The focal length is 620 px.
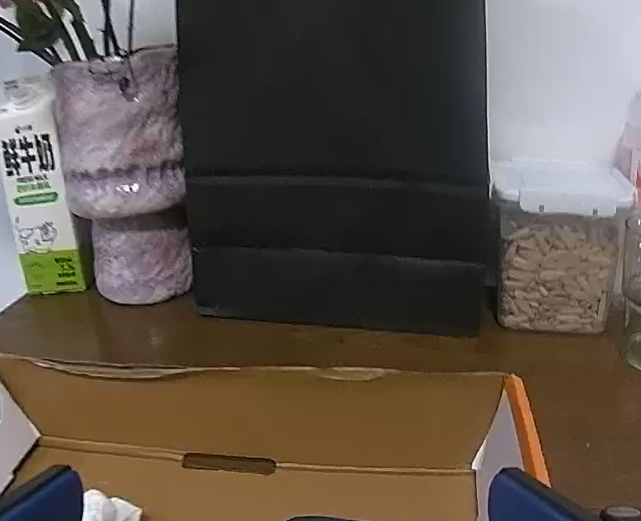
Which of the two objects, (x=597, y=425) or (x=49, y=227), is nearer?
(x=597, y=425)

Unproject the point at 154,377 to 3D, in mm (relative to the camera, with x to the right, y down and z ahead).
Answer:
(-96, 67, 349)

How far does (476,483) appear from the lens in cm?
33.4

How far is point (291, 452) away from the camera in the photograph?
1.166ft

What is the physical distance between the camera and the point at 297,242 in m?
0.519

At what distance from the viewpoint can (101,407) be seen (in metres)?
0.364

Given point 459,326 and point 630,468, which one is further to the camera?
point 459,326

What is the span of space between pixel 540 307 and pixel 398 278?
0.121 metres

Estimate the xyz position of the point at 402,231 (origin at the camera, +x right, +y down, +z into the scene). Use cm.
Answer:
(6.5, -2.3, 49.2)

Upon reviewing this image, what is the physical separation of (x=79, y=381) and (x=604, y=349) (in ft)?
1.305

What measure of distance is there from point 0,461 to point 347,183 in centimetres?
32.6

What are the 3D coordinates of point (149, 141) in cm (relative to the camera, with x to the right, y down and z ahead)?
(-14.9, -10.7, 53.0)

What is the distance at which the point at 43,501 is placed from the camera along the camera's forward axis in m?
0.106

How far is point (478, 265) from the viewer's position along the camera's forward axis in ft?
1.580

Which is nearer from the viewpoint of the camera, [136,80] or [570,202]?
[570,202]

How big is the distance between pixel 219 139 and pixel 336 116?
0.101 metres

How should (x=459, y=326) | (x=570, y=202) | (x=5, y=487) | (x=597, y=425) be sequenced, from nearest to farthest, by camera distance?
1. (x=5, y=487)
2. (x=597, y=425)
3. (x=570, y=202)
4. (x=459, y=326)

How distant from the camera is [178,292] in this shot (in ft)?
1.976

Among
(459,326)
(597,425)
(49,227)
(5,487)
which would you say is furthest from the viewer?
(49,227)

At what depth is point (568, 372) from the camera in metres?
0.445

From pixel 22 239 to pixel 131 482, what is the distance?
366 millimetres

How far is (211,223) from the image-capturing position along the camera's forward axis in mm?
533

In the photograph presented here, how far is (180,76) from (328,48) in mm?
128
